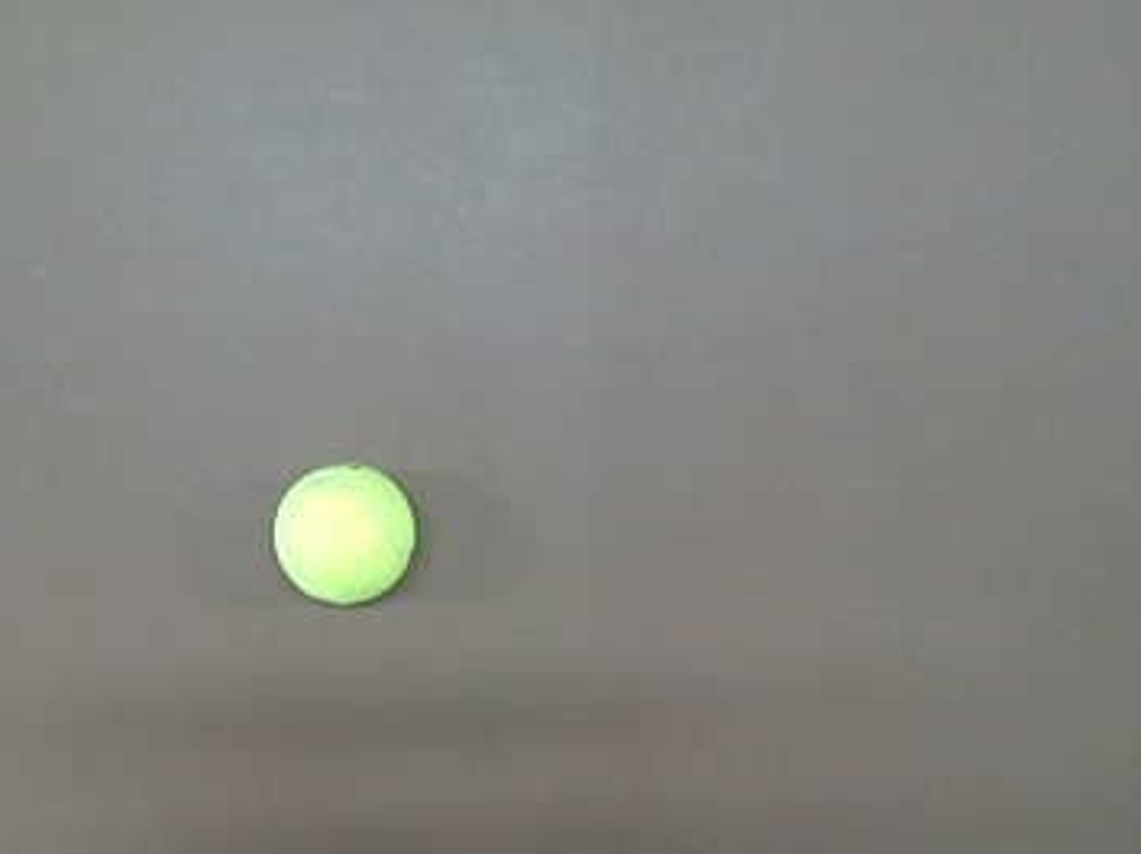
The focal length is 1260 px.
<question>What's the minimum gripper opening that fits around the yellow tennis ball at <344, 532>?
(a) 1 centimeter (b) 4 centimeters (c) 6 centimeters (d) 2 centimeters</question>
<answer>(c)</answer>
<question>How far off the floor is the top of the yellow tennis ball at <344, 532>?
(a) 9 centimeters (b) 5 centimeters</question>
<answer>(b)</answer>
